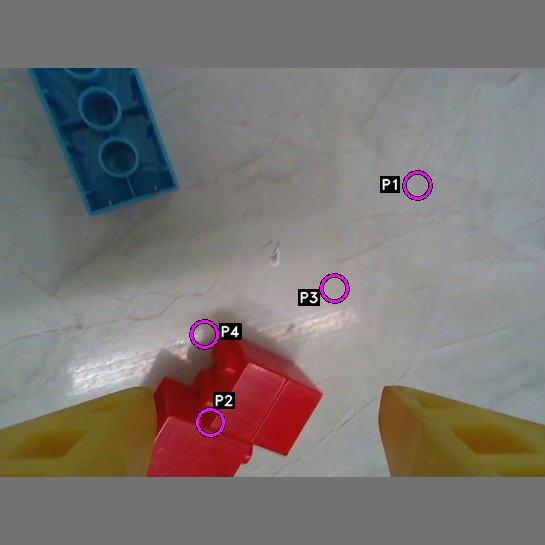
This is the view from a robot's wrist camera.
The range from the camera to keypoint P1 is 7 inches.
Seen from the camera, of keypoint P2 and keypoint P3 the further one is keypoint P3.
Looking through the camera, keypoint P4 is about 7 inches away.
